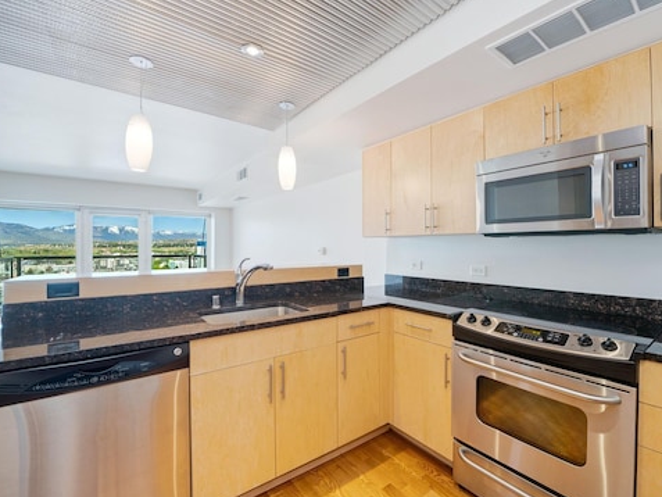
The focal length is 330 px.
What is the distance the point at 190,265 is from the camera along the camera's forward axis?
770cm

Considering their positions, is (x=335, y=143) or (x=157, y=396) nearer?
(x=157, y=396)

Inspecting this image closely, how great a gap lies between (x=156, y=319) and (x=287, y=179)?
44.4 inches

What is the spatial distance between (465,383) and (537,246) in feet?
3.36

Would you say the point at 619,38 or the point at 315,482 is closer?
the point at 619,38

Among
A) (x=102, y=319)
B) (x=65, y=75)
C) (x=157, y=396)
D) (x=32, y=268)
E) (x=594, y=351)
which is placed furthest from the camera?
(x=32, y=268)

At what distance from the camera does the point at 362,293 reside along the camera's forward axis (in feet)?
8.90

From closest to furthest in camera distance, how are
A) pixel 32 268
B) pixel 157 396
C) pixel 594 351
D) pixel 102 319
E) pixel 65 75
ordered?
pixel 594 351, pixel 157 396, pixel 102 319, pixel 65 75, pixel 32 268

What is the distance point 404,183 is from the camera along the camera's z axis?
2.53 meters

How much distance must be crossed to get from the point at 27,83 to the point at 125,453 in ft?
8.23

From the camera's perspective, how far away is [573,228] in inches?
59.8

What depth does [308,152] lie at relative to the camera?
3.09 m

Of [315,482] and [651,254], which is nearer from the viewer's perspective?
[651,254]

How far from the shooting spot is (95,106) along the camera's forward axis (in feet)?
9.13

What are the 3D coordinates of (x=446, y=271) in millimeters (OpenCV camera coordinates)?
(965, 186, 2613)

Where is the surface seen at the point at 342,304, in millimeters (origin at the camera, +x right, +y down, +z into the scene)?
(93, 378, 2225)

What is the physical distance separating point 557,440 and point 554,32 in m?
1.80

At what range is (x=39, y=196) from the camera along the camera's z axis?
5.86m

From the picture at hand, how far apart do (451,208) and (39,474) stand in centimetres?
236

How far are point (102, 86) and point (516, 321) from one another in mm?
2992

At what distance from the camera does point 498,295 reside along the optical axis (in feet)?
7.35

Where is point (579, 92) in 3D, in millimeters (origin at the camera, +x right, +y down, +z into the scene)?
(1268, -794, 1527)

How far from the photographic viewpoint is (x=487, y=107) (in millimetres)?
1941
